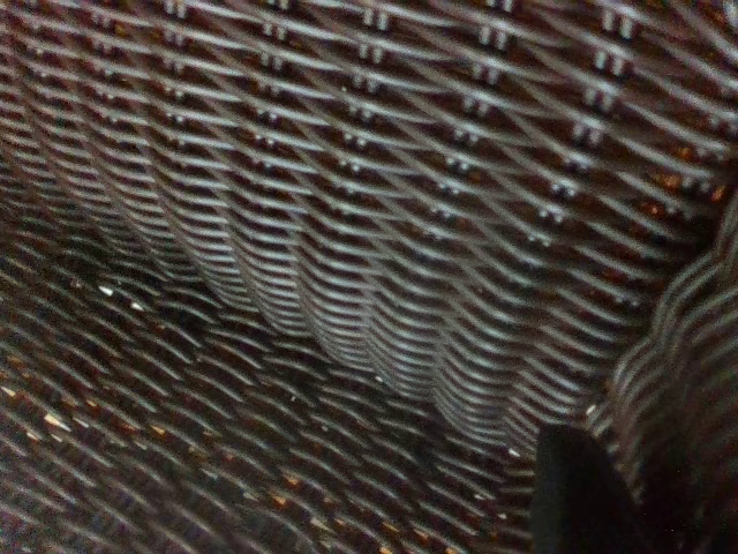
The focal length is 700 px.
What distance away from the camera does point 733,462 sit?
112 mm

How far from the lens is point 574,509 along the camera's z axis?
0.311ft

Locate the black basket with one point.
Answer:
(347, 231)

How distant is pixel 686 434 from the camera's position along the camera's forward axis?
0.119 m
